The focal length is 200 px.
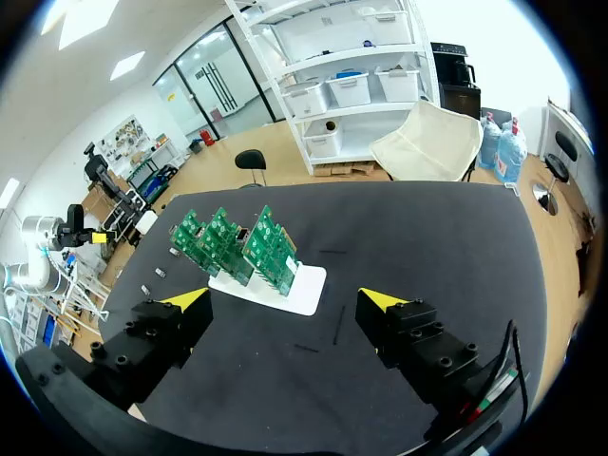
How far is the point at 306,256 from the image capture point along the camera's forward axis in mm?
338

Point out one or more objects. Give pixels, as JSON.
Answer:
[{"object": "cards", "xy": [237, 247]}]

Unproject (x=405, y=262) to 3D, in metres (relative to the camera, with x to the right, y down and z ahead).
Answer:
(0.168, 0.061, 0.257)

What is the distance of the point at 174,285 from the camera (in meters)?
0.413

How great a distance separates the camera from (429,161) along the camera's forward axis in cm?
89.6

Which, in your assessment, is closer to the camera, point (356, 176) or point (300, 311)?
point (300, 311)

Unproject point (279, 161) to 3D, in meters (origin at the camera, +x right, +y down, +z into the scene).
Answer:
(-0.133, -0.685, 2.234)

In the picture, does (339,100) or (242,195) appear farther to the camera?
(339,100)

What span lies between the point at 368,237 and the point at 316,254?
91 millimetres

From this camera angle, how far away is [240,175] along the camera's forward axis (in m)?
2.402

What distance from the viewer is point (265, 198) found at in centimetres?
50.0

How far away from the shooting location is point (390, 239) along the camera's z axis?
0.962 feet

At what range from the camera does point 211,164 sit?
313.7 centimetres

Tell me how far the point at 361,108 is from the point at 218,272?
1.326 meters

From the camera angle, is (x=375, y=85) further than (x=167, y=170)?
No

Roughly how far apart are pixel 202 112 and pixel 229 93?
844mm

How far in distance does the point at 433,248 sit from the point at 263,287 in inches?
11.06

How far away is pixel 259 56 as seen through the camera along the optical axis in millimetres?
1074
